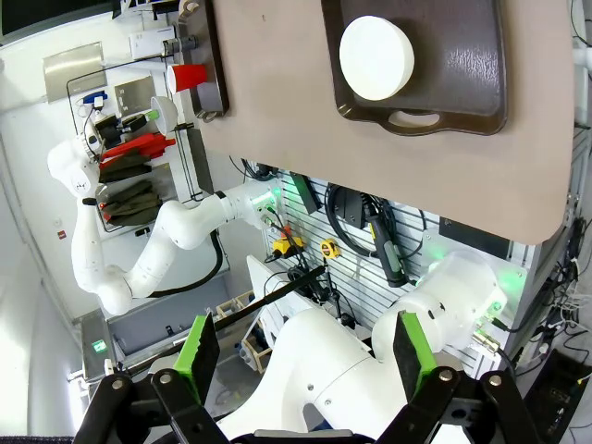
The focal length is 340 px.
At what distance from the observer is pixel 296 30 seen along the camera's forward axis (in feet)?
1.819

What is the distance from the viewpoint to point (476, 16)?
289mm

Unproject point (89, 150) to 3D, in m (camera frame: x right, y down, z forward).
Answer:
(-0.581, -0.218, 0.778)

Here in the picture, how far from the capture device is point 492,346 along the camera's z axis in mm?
535

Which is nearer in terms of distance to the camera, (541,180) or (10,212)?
(541,180)

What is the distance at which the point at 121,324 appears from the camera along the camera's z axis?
460.8cm

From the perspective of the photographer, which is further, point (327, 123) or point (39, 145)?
point (39, 145)

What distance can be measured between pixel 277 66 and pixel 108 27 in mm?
4445

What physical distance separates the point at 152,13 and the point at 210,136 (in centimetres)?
404.2

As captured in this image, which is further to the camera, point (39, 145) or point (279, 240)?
point (39, 145)

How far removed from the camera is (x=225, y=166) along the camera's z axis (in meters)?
3.980

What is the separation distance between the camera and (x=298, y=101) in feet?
2.089

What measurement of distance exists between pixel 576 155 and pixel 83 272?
1452 millimetres

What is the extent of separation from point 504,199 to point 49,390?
437.2 cm

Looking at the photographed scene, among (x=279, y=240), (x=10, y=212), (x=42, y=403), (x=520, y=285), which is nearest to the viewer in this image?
(x=520, y=285)

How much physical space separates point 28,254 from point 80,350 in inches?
66.33

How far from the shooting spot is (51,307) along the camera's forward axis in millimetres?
3781

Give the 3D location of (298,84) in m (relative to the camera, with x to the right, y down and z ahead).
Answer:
(-0.005, -0.283, 0.615)

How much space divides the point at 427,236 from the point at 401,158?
25.2 cm

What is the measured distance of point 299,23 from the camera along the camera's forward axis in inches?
21.29

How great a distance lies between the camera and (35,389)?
2.470 metres

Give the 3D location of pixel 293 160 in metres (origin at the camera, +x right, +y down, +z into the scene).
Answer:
(-0.016, -0.155, 0.740)

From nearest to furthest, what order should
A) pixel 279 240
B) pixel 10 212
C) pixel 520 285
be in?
pixel 520 285, pixel 279 240, pixel 10 212
